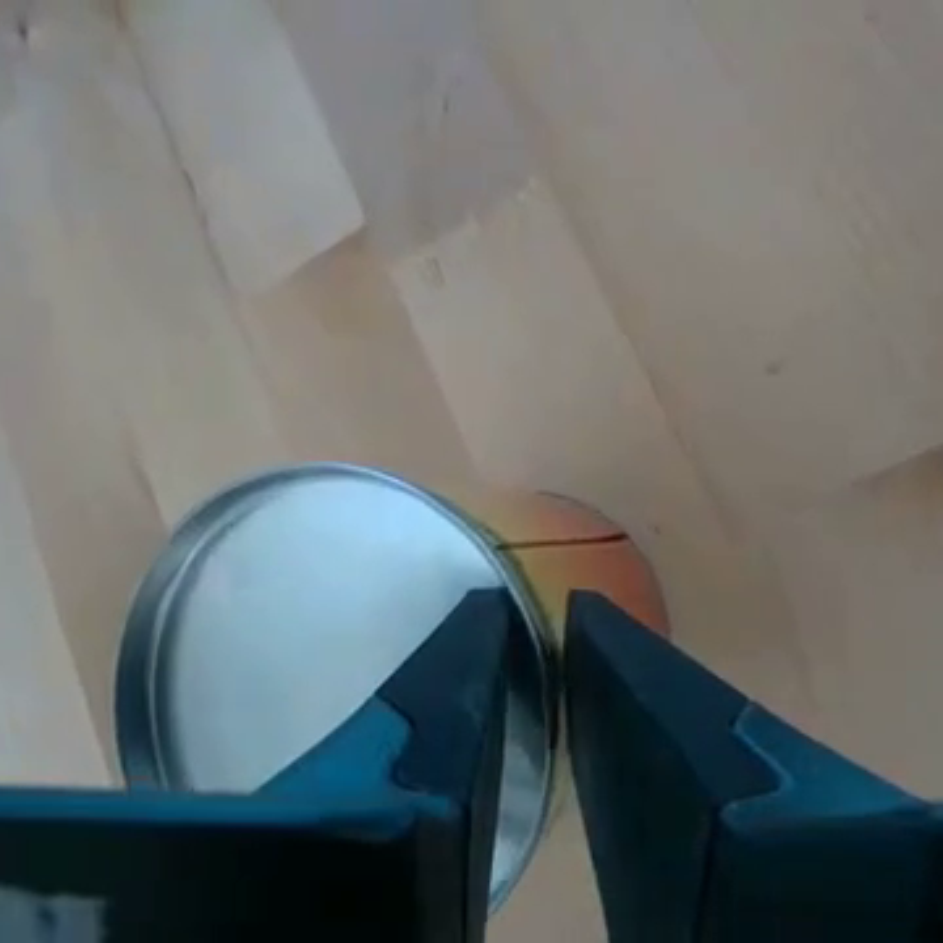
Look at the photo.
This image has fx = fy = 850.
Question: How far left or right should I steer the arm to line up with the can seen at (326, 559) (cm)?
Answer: 2.8 cm left

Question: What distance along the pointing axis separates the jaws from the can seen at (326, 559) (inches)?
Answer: about 0.5 in

